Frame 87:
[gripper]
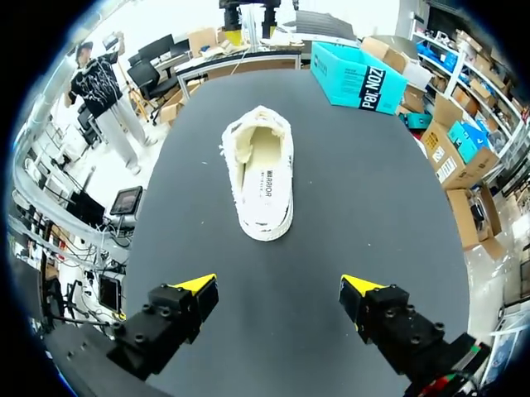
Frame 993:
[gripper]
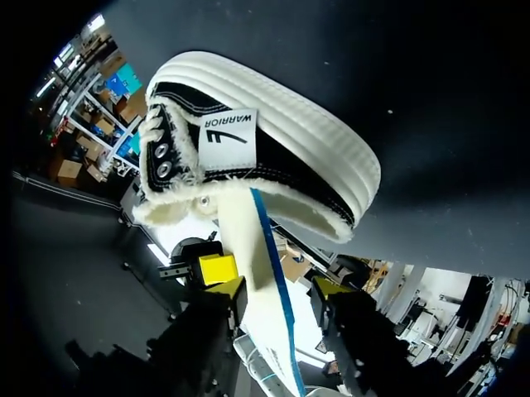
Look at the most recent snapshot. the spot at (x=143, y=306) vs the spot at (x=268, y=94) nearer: The spot at (x=268, y=94).
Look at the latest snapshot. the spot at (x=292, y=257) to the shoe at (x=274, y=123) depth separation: 167 cm.
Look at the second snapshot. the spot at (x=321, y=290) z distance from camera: 8 cm.
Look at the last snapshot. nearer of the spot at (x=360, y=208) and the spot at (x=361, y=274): The spot at (x=360, y=208).
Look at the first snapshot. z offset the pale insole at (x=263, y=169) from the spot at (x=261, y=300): 5 cm.
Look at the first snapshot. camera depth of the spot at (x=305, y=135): 34 cm.
